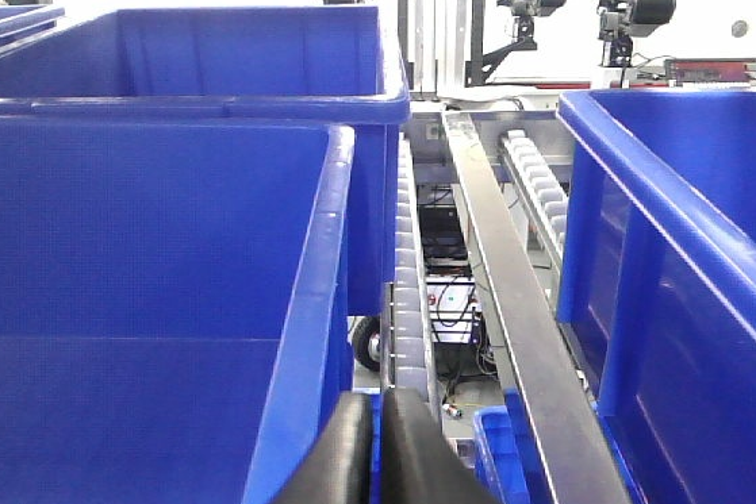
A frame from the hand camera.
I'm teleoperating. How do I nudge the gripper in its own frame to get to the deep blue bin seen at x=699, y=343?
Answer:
right 5.7 inches / down 2.7 inches / forward 6.3 inches
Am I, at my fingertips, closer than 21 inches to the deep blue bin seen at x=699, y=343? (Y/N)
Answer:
Y
